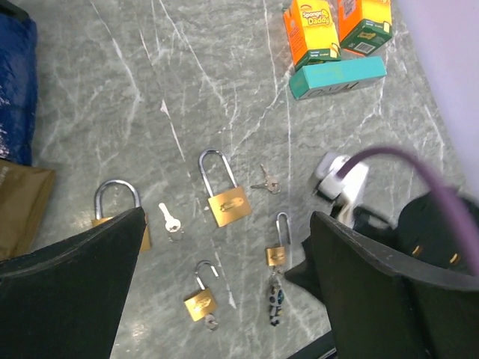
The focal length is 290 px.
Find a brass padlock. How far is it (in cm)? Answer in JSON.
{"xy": [230, 205], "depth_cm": 43.0}
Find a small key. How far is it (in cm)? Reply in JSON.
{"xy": [174, 224], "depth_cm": 41.3}
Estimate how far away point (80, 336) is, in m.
0.09
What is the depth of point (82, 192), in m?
0.38
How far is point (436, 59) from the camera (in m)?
0.68
